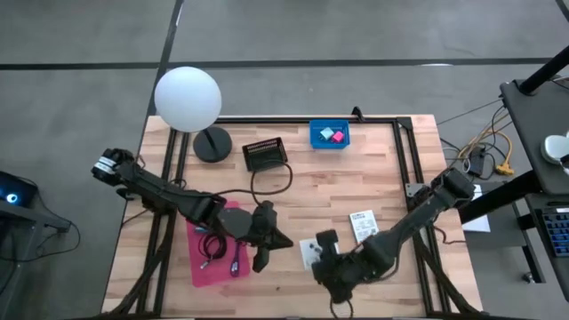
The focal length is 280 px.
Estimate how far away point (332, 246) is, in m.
0.770
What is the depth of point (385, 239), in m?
0.621
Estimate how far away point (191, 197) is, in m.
0.645
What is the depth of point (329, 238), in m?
0.768
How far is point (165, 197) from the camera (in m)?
0.636
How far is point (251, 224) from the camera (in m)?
0.668
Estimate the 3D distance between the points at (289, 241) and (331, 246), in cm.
12.6
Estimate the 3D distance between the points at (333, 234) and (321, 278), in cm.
13.0
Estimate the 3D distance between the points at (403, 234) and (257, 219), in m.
0.327
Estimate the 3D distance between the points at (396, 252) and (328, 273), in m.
0.180
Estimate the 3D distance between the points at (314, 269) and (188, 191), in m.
0.363
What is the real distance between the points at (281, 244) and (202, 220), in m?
0.205
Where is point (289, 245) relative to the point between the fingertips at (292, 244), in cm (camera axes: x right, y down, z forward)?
-0.7, 0.0, -0.8
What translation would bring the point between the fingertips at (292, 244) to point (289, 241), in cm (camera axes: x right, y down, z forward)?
-0.7, -1.1, -0.7
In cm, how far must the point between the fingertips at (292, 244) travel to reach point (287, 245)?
1.5
